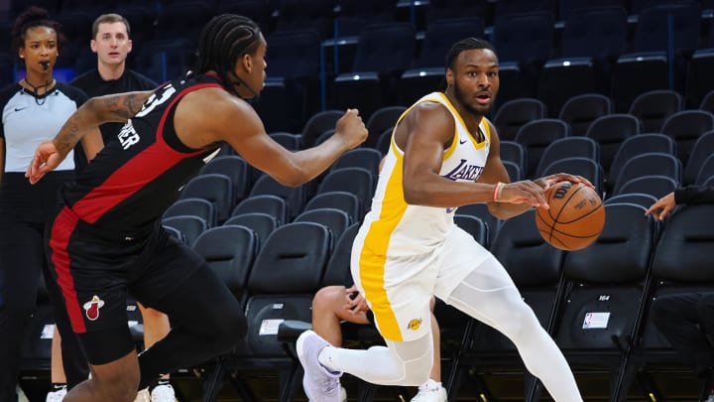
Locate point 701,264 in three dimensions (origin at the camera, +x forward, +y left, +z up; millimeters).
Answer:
(12235, -2032, -374)

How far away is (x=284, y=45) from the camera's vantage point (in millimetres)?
24842

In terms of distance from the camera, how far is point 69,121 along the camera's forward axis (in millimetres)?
9209

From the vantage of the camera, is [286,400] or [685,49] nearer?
[286,400]

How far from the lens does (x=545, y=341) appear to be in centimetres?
912

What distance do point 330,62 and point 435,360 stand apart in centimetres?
1409

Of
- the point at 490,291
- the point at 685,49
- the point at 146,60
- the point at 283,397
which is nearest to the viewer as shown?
the point at 490,291

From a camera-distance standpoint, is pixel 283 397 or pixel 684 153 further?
pixel 684 153

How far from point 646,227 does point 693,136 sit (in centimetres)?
536

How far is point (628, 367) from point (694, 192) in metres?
1.14

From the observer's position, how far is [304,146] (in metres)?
20.2

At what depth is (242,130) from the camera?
26.3ft

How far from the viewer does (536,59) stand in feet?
74.9

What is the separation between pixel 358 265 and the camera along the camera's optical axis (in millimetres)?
9767

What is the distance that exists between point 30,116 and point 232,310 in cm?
289

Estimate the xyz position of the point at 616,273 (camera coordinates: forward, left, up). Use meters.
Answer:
(12.78, -1.60, -0.45)

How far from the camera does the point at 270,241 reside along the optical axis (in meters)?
14.6

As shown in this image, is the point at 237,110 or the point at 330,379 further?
the point at 330,379

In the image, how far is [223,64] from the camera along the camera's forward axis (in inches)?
328

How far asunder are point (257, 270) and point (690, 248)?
11.3 ft

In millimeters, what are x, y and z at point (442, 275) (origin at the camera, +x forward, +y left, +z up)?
(9604, -397, -344)

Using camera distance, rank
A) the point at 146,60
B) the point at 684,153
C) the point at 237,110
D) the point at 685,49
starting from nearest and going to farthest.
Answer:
1. the point at 237,110
2. the point at 684,153
3. the point at 685,49
4. the point at 146,60

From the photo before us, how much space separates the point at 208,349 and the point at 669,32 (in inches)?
532
